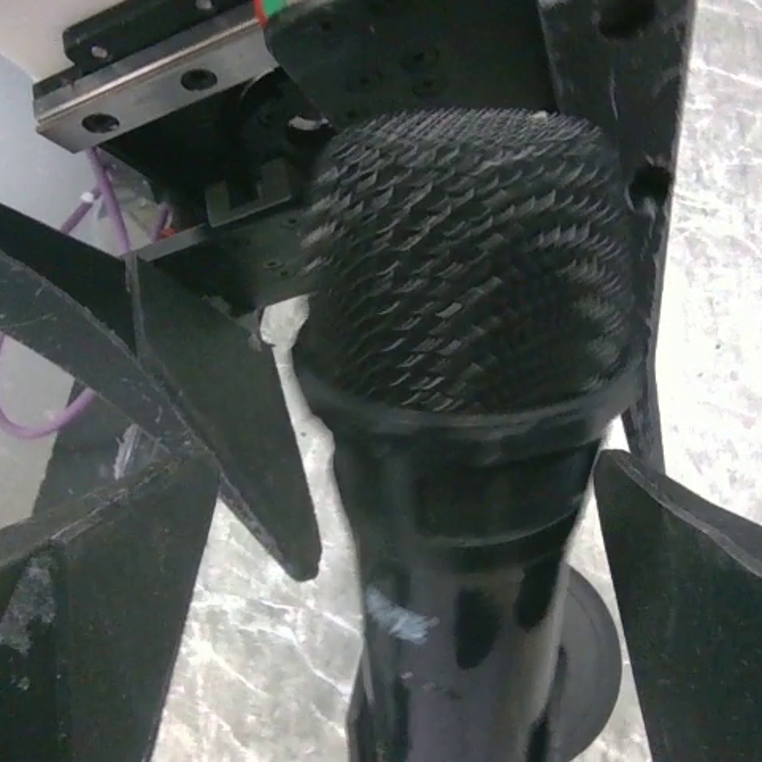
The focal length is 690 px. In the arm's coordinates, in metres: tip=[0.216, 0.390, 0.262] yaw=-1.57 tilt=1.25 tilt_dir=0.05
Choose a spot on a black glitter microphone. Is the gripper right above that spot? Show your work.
Black glitter microphone: pixel (467, 373)
Where the gripper would land: (400, 464)
Offset right in the picture ≈ 0.021 m
Offset up in the picture ≈ -0.001 m
Picture right, in the arm's axes = (cos(yaw), sin(yaw)) = (cos(-1.57), sin(-1.57)) = (0.001, -1.000)
Picture up, in the arm's axes = (-sin(yaw), cos(yaw)) = (1.000, 0.001)
Move = offset right · picture right + offset up · picture up = 0.021 · (0.001, -1.000) + (-0.001) · (1.000, 0.001) = (-0.001, -0.021) m
Goal = tip + move = (0.216, 0.390) + (-0.001, -0.021) = (0.215, 0.369) m
Distance to move = √((-0.001)² + (-0.021)²) = 0.021 m
Lined up (within 0.02 m)? 0.021 ≥ 0.02, so no
